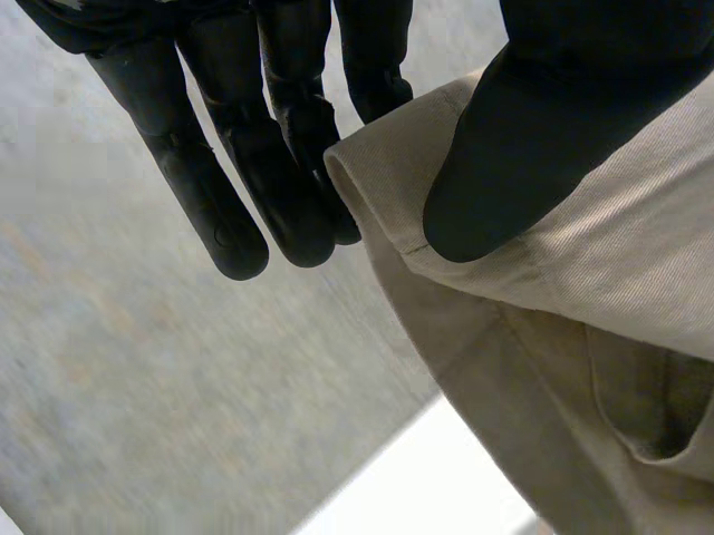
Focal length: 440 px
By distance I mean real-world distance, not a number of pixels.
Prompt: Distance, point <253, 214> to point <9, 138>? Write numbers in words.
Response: Thirty-seven centimetres.

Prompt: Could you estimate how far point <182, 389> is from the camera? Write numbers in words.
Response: Sixty-eight centimetres.

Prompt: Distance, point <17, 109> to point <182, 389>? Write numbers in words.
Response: Fifty centimetres.

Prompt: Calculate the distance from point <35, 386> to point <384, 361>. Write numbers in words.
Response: Fifty-four centimetres.

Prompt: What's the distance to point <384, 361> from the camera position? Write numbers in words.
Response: Seventy-seven centimetres.

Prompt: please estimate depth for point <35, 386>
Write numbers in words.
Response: Sixty-three centimetres.

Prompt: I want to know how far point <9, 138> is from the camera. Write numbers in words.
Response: Sixty-five centimetres.

